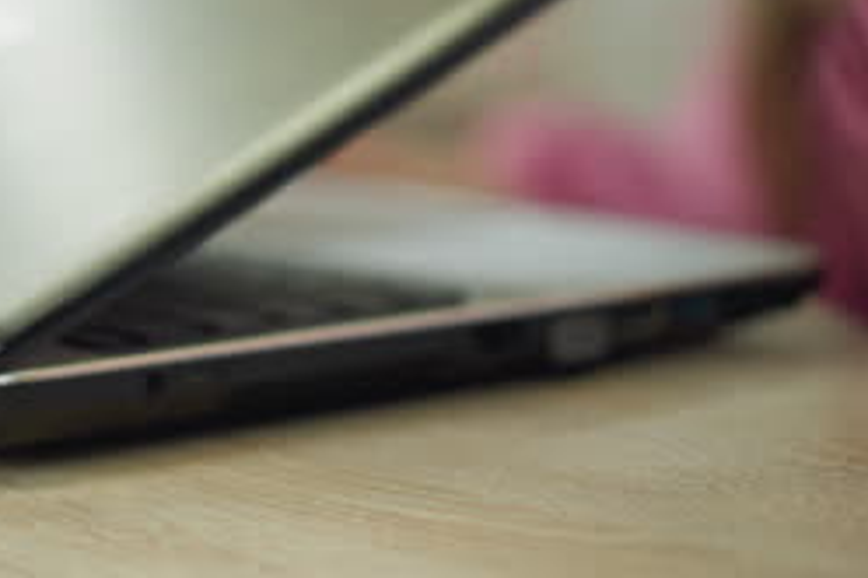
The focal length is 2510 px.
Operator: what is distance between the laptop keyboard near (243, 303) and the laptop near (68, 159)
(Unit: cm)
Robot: About 6.0 centimetres, straight-line.
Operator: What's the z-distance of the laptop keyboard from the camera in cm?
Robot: That's 63.3 centimetres.
